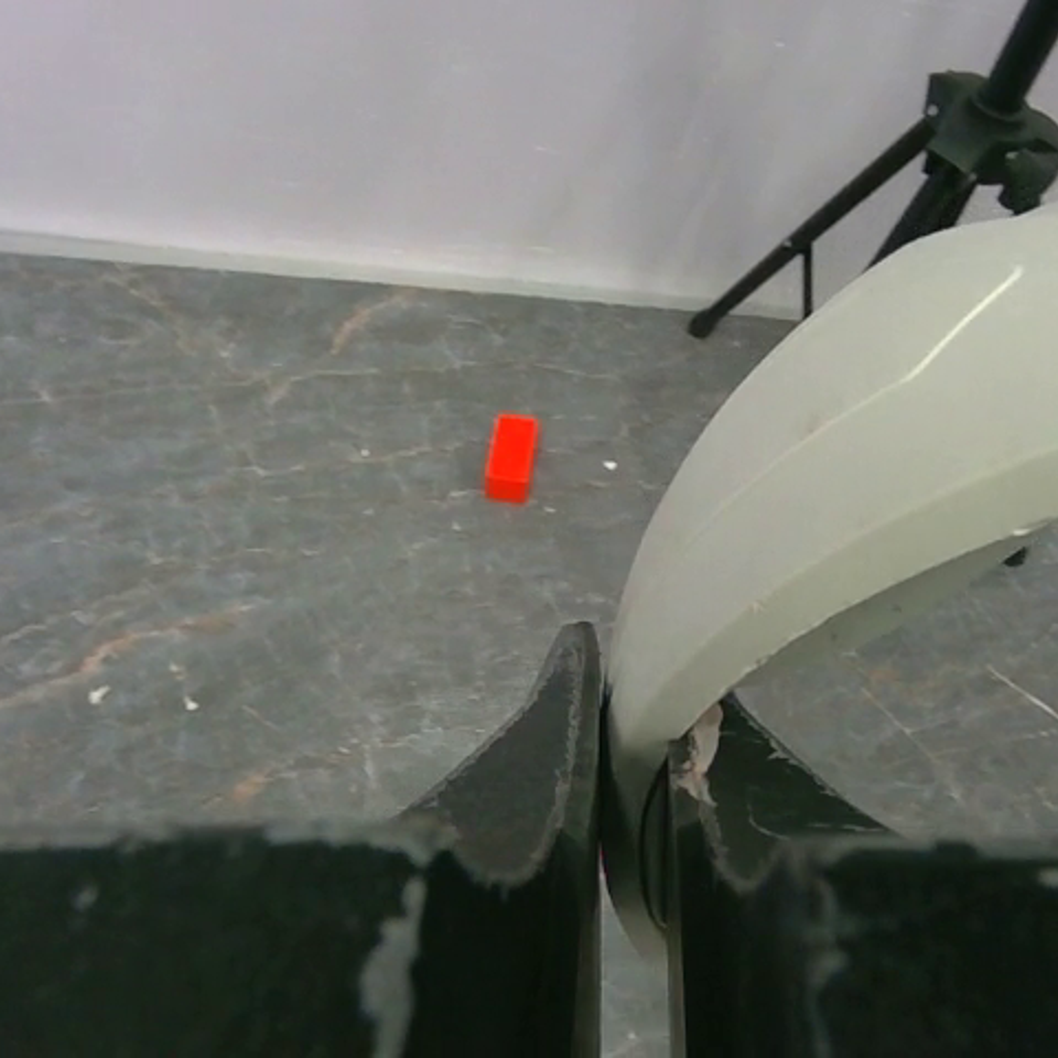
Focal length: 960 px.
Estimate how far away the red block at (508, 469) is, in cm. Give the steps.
Real size ≈ 5.7 cm
Edges: (504, 501), (517, 414)
Size in pixels = √((517 − 504)² + (501 − 414)²) = 88 px
Depth = focal length × real size ÷ size in pixels = 960 × 5.7 ÷ 88 = 62.2 cm
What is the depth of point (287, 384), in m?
0.625
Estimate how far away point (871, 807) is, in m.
0.540
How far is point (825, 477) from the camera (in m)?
0.084
